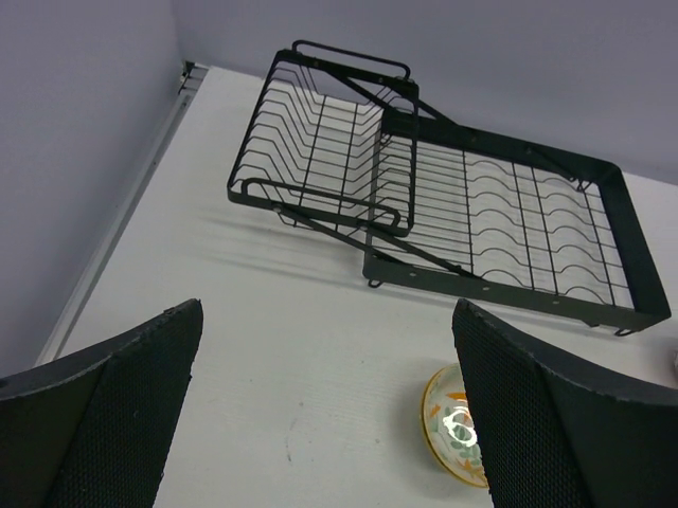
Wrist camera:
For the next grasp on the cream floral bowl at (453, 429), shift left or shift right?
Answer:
right
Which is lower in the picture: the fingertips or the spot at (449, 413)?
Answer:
the spot at (449, 413)
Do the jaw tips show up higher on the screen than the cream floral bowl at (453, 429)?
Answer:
yes
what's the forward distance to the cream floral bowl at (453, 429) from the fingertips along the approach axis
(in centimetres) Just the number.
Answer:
8.1
